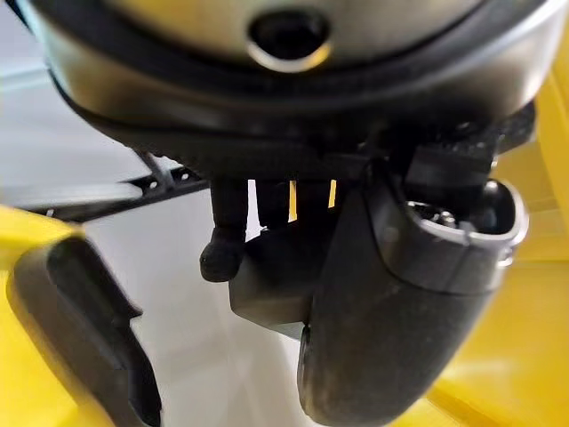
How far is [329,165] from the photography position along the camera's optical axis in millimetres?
64

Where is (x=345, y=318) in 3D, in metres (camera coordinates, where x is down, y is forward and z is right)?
(0.025, 0.072, 0.012)

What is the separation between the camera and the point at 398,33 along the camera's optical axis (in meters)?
0.04

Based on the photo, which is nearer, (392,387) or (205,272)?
(392,387)

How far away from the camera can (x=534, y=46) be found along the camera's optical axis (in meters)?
0.04

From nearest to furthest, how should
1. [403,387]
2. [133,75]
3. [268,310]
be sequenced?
[133,75]
[403,387]
[268,310]

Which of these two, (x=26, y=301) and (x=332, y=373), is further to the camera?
(x=26, y=301)

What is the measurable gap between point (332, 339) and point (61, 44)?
0.09 m

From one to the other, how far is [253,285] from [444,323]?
0.07 metres

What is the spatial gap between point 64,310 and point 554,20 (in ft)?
0.61

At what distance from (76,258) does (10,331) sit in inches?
1.62

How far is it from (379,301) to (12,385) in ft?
0.53

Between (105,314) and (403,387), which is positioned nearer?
(403,387)

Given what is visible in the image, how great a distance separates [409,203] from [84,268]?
15.9 cm

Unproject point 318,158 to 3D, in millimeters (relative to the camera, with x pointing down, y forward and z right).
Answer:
(-15, 62, 5)

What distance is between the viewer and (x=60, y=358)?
0.14m

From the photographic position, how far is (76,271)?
0.440 feet

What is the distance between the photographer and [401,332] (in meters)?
0.07

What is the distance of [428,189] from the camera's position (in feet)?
0.19

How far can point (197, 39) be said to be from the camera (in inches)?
1.77

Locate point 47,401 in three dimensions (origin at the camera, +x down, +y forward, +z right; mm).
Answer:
(85, 127, -122)

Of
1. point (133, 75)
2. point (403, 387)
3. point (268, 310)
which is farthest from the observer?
point (268, 310)

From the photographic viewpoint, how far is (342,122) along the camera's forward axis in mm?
53
